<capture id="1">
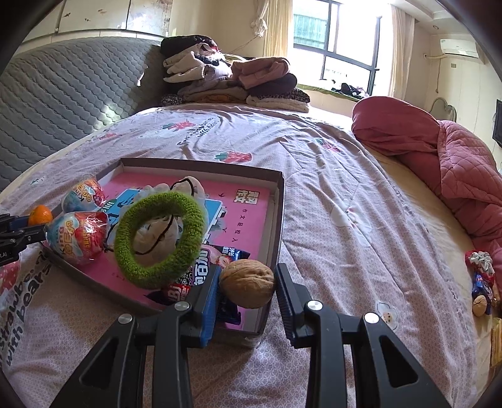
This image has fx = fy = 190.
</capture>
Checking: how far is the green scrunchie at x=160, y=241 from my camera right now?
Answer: 14.3 cm.
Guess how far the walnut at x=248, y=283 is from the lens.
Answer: 10.3 cm.
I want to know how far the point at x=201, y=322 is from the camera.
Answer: 7.0 cm.
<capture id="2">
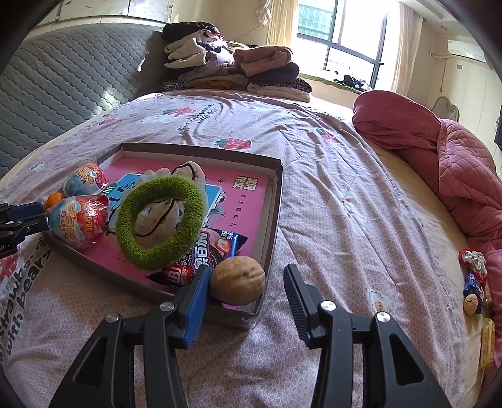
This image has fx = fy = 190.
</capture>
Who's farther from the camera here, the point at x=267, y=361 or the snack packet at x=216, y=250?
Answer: The snack packet at x=216, y=250.
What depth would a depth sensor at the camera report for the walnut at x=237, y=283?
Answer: 10.7 cm.
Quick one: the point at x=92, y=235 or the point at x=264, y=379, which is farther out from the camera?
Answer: The point at x=92, y=235.
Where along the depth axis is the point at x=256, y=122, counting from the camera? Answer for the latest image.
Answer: 47.4 cm.
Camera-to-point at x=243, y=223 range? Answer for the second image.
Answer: 20.7 cm.
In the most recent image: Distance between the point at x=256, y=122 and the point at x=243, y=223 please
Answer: 37.7 cm.
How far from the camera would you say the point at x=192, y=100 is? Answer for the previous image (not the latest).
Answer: 107.2 cm.
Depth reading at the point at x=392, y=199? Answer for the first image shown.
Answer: 27.0 cm.
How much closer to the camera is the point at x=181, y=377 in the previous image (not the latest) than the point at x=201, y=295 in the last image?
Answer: 5.3 cm.
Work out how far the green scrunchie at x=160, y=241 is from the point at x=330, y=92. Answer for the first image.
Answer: 291.8 cm.
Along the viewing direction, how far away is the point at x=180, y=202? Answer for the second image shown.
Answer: 15.4 cm.
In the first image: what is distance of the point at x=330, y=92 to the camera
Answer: 209.5 cm.
